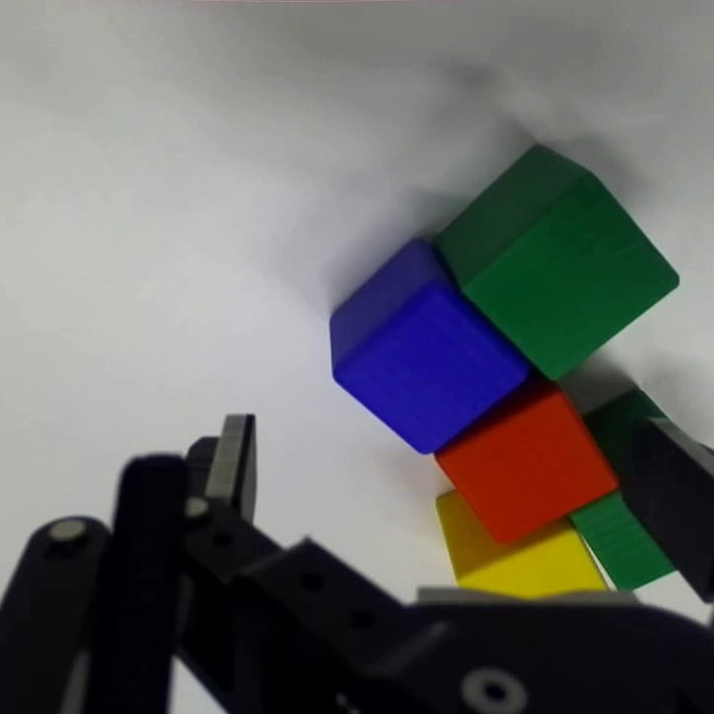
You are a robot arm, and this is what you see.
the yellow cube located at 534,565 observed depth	26.2 centimeters
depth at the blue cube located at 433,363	22.4 centimeters
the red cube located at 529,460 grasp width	5.0 centimeters
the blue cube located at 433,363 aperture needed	6.4 centimeters
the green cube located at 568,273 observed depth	20.9 centimeters
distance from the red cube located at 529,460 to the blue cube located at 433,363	5.3 centimeters
